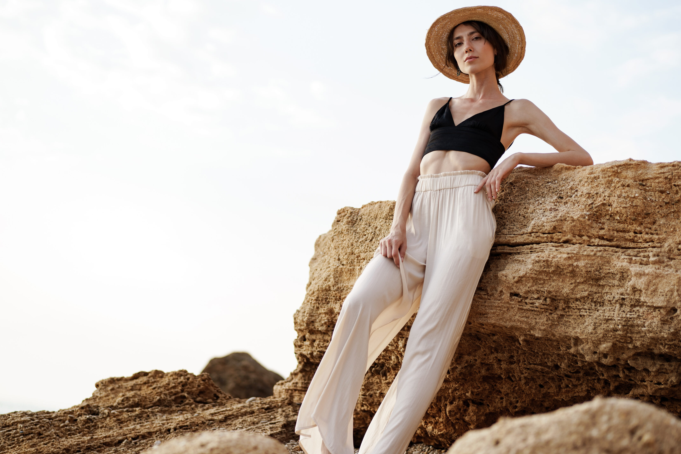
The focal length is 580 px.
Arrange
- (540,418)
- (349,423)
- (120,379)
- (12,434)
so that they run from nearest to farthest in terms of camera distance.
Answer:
(540,418) < (349,423) < (12,434) < (120,379)

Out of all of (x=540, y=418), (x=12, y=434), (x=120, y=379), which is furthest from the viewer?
(x=120, y=379)

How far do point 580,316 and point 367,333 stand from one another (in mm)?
1255

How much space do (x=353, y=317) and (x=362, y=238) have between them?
45.6 inches

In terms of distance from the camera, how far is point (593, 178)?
3573 mm

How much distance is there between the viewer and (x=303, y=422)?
341 cm

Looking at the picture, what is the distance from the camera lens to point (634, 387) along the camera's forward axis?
356 cm

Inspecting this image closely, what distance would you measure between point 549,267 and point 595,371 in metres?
0.77

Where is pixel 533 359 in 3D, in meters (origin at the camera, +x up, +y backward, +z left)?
(-0.86, -3.78, -1.26)

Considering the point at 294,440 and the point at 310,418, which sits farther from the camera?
the point at 294,440

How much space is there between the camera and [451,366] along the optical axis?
13.4ft

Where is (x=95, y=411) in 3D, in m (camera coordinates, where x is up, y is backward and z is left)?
(-1.70, -5.39, 2.26)

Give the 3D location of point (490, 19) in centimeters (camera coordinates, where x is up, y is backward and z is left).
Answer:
(148, -415, -108)

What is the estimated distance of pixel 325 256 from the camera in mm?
4810

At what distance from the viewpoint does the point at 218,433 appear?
212 cm

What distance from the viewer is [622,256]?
335cm

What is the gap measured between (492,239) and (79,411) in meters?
4.05

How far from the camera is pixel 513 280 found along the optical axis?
3570mm

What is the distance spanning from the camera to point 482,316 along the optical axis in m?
3.68

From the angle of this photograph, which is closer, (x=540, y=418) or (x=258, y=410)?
(x=540, y=418)

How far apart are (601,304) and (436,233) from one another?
41.4 inches

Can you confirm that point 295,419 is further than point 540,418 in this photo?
Yes

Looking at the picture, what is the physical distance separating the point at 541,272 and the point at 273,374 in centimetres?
589
